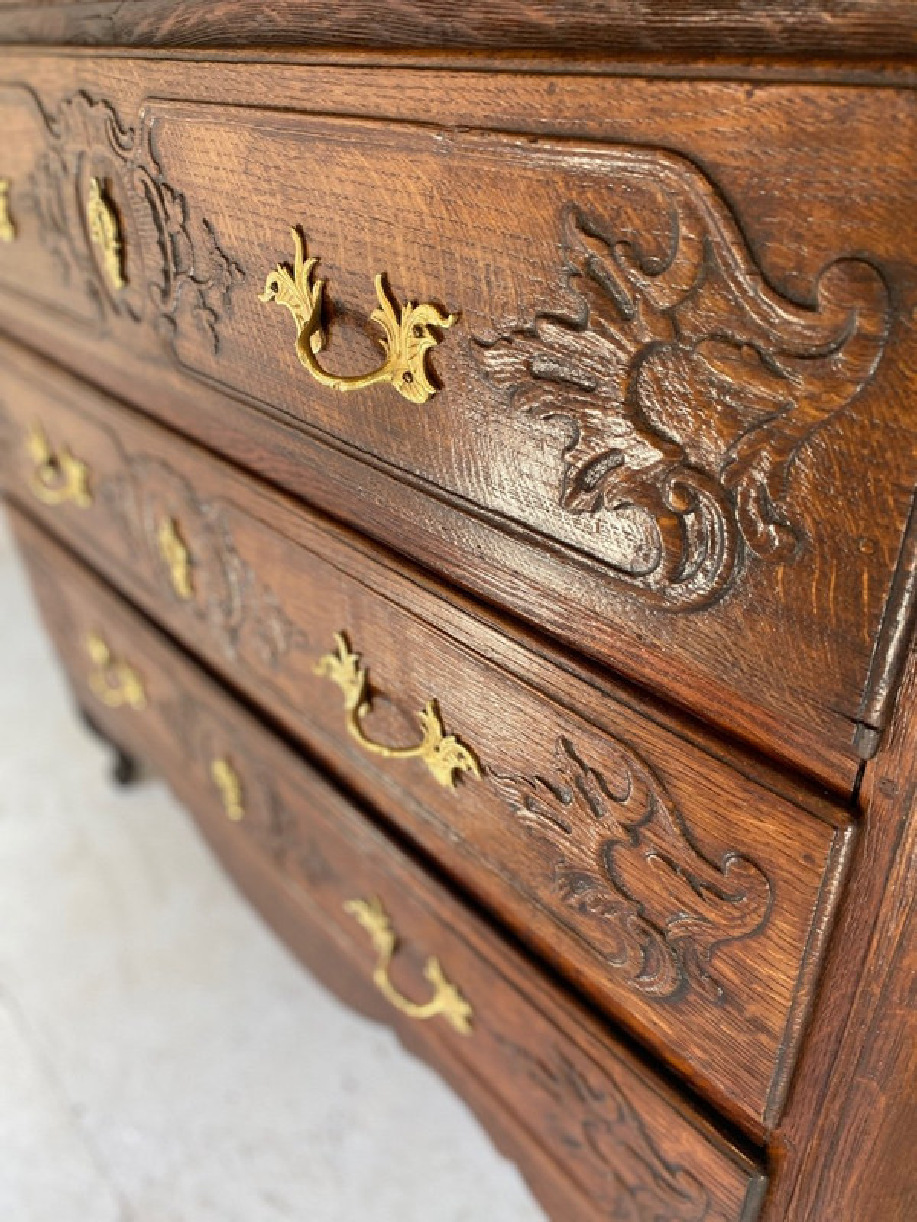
The camera's distance to the spot at pixel (509, 446) comes out to 573 mm.
Along the camera's viewing axis, the spot at pixel (861, 900) is 526 mm out.
Seen from the camera, the gilt brass drawer handle located at (388, 316) lies at a depth of 592 mm.
The distance from the camera to the carved leg foot located at (119, 756) is 1416 mm.
Seen from the camera, the spot at pixel (784, 737) lies at a depth of 527 mm.
The range from the camera to the spot at pixel (2, 581) is 1924 mm.
The actual distance between the gilt brass drawer handle located at (388, 316) and the carved leg foot located at (119, 756) is close to 928 mm.
